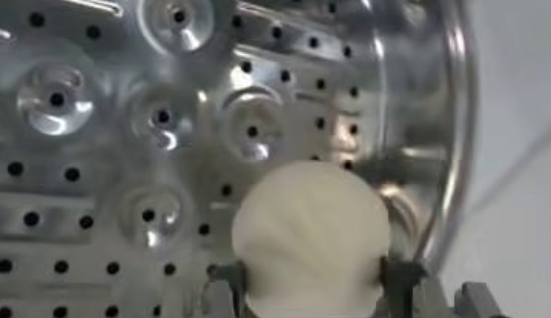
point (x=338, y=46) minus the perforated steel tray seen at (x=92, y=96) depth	59mm
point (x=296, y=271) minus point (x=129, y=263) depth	-47mm
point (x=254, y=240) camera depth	227mm
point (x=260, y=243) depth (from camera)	226mm
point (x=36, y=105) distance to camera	239mm
